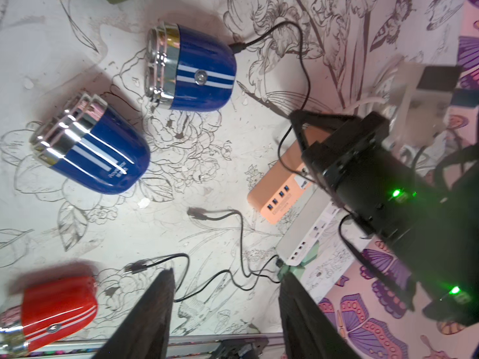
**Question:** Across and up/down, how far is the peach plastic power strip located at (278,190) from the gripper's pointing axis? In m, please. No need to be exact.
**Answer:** 0.06 m to the right; 0.07 m down

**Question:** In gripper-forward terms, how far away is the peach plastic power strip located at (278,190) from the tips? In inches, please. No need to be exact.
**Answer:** 7 in

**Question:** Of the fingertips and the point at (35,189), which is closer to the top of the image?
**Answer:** the point at (35,189)

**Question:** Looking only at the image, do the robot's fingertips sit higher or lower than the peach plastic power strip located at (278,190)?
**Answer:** lower

